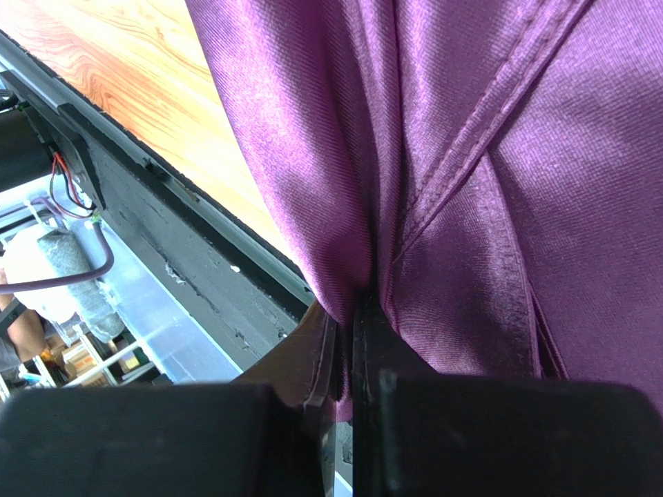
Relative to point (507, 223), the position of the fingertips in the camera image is lower.
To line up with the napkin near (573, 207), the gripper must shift right.
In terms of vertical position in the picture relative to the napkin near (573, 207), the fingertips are further down.
